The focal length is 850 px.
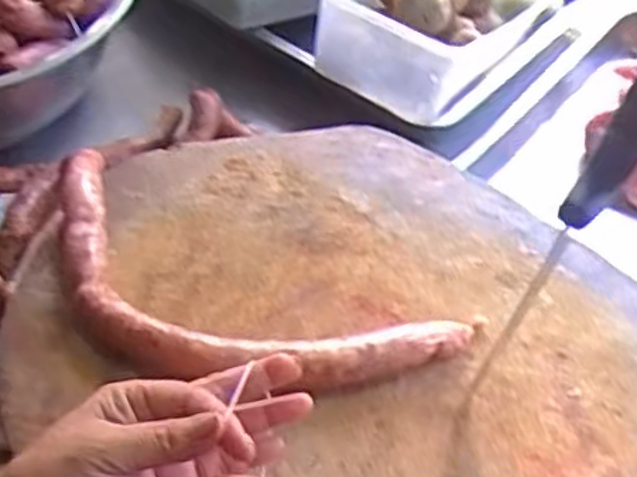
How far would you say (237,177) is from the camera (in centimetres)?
62.9

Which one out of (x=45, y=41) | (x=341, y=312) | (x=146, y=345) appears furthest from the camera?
(x=45, y=41)

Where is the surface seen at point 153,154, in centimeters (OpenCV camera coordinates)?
(-12.4, -6.3, 63.3)

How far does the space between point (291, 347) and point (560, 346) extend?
6.96 inches

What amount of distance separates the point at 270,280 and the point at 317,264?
0.035 m

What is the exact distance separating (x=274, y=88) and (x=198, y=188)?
0.835 ft

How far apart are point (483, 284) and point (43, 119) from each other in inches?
17.60

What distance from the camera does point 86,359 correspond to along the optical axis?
50.7cm

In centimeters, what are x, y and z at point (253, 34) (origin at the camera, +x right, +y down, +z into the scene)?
(-6.5, -20.4, 84.7)

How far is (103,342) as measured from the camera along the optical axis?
505mm

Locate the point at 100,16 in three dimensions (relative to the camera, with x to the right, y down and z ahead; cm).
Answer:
(-17.9, -18.3, 69.5)

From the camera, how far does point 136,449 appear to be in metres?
0.397

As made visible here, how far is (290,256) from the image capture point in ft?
1.902

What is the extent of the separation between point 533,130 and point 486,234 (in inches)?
9.37

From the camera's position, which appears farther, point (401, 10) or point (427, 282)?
point (401, 10)

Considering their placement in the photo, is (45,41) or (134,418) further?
(45,41)

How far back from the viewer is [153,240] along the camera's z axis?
1.907 ft

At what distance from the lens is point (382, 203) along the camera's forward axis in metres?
0.620

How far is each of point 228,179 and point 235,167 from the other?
0.014 m

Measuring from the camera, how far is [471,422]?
0.504 meters

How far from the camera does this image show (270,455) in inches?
18.07

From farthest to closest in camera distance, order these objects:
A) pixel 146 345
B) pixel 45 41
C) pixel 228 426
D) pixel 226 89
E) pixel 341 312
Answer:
pixel 226 89 → pixel 45 41 → pixel 341 312 → pixel 146 345 → pixel 228 426

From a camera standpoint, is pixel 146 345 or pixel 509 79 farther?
pixel 509 79
